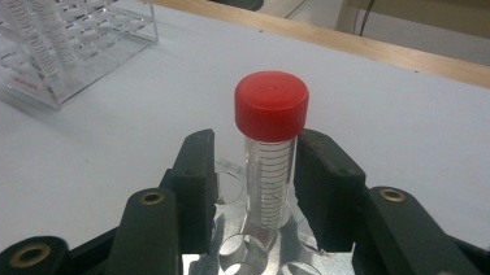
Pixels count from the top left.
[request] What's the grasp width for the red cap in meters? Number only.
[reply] 0.017
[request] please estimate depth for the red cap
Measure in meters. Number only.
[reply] 0.068
